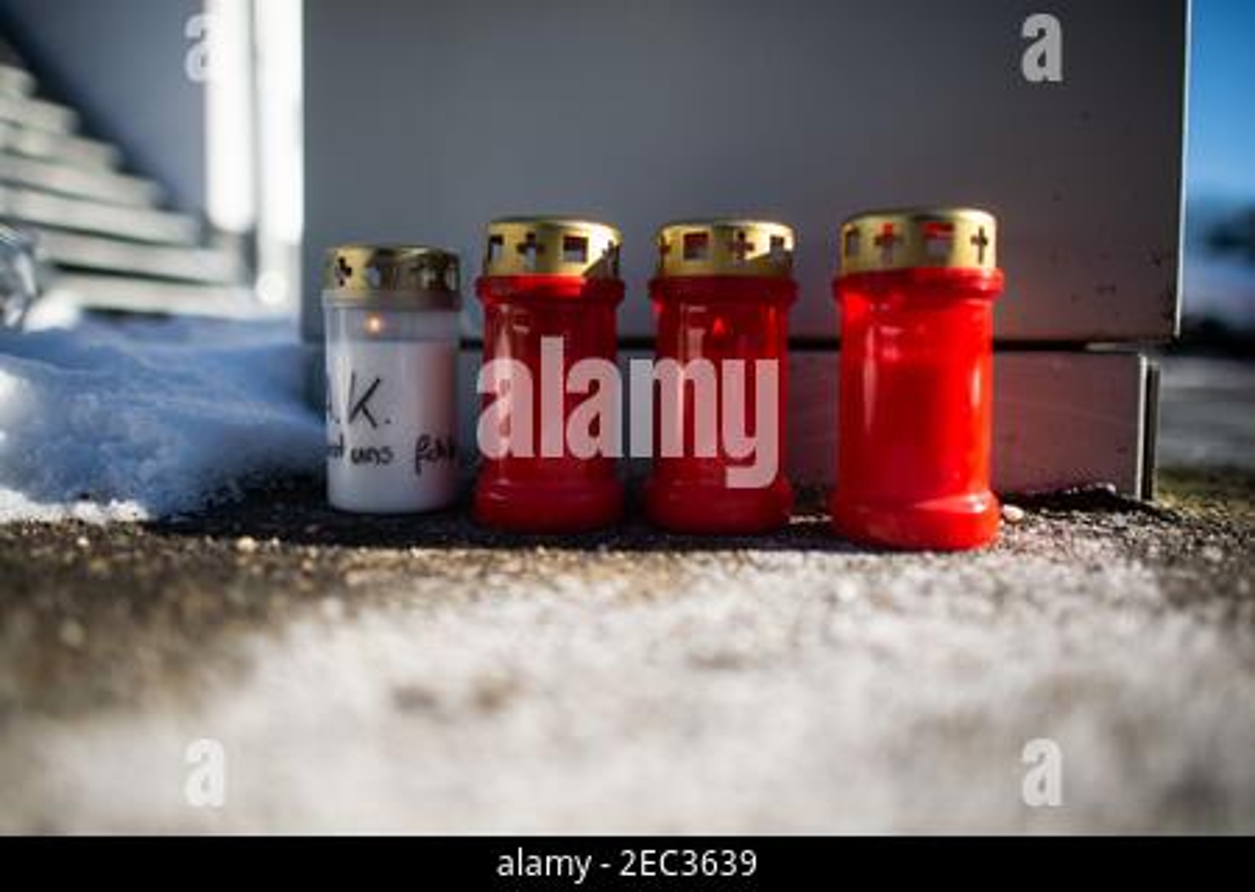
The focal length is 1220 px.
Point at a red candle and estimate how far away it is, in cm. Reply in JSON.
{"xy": [916, 380], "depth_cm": 51.2}
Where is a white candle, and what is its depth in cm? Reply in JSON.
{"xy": [389, 397], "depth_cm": 55.3}
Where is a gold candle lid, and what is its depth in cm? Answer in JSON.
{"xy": [918, 241], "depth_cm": 50.4}
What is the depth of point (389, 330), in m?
0.56
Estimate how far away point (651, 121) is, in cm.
63.8
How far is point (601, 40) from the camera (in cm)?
63.8
